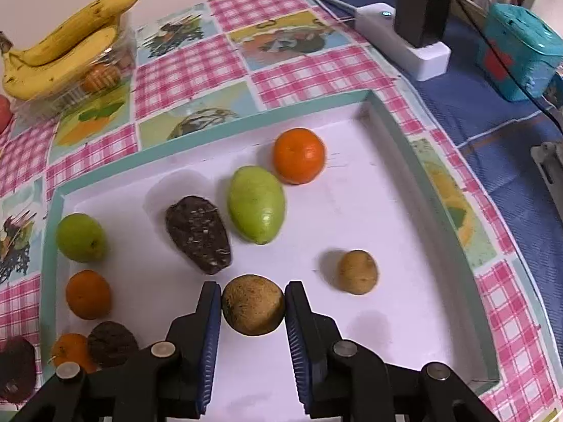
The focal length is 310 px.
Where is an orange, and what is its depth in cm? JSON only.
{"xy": [300, 156], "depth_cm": 20.5}
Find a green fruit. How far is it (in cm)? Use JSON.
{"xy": [254, 193], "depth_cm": 19.3}
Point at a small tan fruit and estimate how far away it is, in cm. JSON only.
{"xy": [356, 268], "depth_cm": 17.0}
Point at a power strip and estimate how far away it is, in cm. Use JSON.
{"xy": [427, 62], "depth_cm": 24.0}
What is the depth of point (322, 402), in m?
0.06
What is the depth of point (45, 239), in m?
0.23
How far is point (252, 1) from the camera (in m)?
0.38
